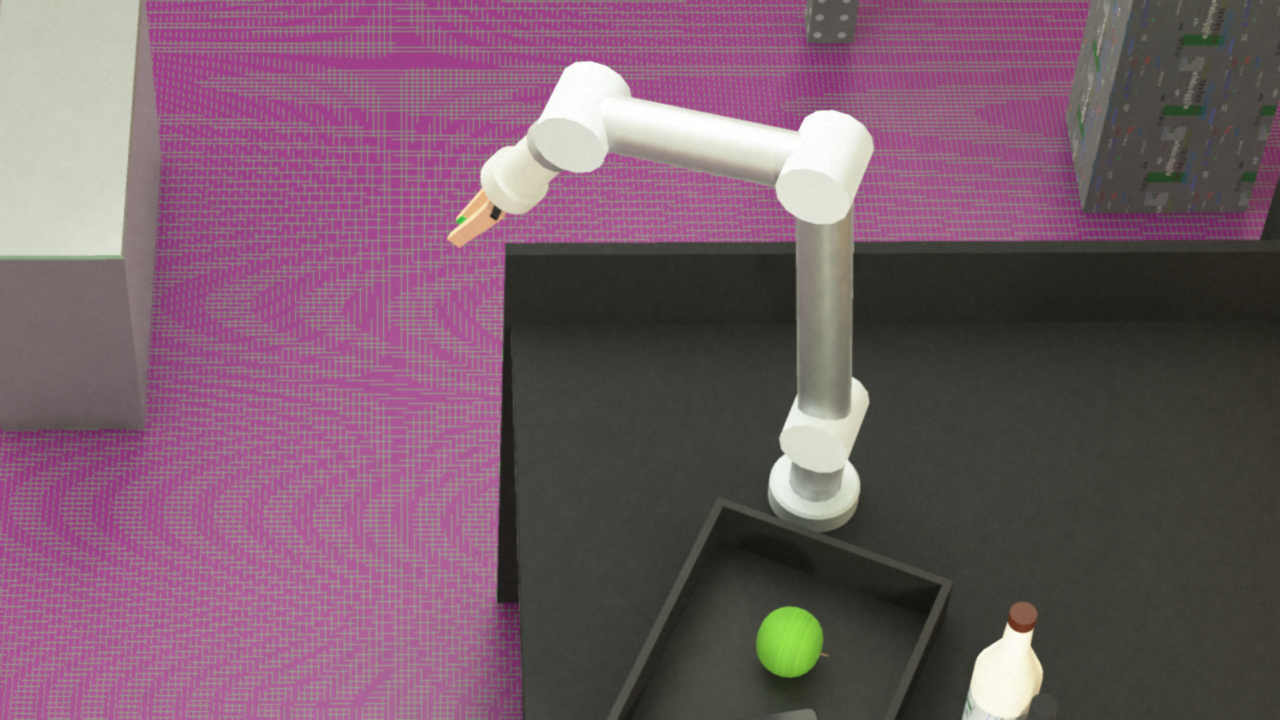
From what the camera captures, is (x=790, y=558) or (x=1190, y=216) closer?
(x=790, y=558)

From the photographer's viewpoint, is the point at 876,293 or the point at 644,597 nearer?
the point at 644,597

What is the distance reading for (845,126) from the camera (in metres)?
3.422

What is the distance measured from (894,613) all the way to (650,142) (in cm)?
69.2

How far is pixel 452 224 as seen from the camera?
4.971 meters

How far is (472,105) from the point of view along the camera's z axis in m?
5.136

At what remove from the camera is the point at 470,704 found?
14.469 ft

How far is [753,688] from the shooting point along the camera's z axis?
3.701 meters

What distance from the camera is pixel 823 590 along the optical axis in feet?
12.450

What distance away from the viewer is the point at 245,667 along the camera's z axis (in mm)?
4430

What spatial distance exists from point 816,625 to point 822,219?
1.723ft

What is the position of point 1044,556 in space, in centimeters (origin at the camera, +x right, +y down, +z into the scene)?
(49.4, 24.0, 384.7)

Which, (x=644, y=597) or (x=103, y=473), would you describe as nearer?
(x=644, y=597)

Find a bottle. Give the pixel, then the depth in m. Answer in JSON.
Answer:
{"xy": [1006, 672], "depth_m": 3.475}

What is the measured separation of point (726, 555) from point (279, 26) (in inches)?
69.35

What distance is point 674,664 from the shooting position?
3.717 meters

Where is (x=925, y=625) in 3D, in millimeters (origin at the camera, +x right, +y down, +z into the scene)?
(334, 311, 3682)

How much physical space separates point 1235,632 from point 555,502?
83.8 cm
